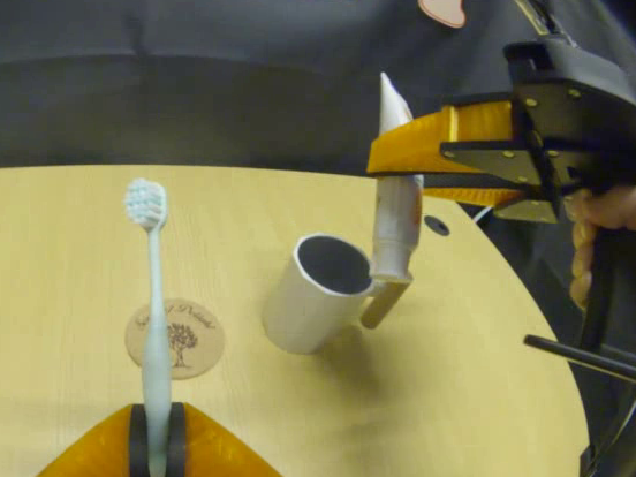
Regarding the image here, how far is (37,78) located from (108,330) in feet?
1.74

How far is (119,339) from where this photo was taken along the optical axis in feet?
0.98

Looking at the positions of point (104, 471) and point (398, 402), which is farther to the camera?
point (398, 402)

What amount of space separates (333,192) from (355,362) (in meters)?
0.39

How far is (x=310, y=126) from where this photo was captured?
0.76 m

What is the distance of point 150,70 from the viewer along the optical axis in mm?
548

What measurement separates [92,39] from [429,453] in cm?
82.1

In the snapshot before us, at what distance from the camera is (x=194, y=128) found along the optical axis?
2.162 feet

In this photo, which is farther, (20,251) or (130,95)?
(130,95)

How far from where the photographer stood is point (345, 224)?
24.52 inches

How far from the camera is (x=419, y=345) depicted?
1.505 ft

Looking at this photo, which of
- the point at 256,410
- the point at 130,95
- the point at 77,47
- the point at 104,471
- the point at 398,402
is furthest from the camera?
the point at 130,95

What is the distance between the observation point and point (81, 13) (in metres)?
0.42

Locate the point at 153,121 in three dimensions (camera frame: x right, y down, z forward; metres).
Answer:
(-0.288, -0.257, 0.614)

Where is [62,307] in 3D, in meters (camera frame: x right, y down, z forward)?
(-0.252, 0.079, 0.299)

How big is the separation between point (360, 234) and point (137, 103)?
0.47 metres

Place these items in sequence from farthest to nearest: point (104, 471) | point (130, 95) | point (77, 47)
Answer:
point (130, 95)
point (77, 47)
point (104, 471)

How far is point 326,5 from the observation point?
581mm

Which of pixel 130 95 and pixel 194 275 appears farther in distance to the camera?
pixel 130 95

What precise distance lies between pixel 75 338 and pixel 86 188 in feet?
1.03

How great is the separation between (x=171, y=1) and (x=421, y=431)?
77.8cm

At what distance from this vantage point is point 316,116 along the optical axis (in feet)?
2.45

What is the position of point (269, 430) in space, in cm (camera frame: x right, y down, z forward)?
(-2.8, 19.2, 29.0)
